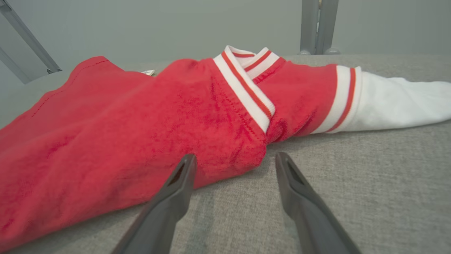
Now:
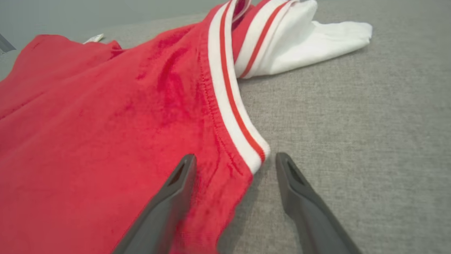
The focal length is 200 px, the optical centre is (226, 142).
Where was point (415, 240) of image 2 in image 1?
out of view
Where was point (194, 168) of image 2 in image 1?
on the gripper
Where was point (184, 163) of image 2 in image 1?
on the gripper
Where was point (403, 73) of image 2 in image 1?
out of view
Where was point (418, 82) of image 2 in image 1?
out of view
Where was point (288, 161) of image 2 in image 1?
on the gripper
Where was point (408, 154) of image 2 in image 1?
out of view
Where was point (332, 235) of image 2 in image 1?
on the gripper
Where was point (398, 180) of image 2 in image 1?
out of view
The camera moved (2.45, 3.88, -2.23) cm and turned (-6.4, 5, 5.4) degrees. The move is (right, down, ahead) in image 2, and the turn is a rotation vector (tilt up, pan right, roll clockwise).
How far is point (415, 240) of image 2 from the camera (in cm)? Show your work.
Same point in image 1: out of view, so can't triangulate
Depth ≈ 8.1 cm
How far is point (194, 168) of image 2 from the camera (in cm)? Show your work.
Same point in image 1: it moves with the camera, so can't triangulate
Depth ≈ 9.8 cm
